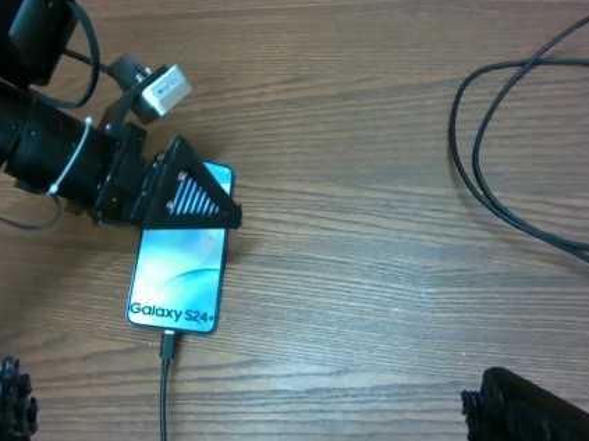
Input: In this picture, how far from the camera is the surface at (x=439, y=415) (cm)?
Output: Depth: 34.9 centimeters.
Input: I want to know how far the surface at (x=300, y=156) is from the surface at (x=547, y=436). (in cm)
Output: It's about 37.5 centimeters.
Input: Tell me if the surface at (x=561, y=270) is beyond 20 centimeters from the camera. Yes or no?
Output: yes
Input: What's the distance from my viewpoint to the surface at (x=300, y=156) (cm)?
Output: 43.7 centimeters from the camera.
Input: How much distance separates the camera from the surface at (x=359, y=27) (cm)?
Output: About 48.4 centimeters from the camera.
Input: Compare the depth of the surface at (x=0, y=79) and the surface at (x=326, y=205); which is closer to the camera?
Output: Going with the surface at (x=0, y=79).
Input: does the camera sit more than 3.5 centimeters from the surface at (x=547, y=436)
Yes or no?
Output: yes
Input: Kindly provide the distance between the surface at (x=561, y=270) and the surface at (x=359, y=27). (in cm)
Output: I get 30.4 centimeters.
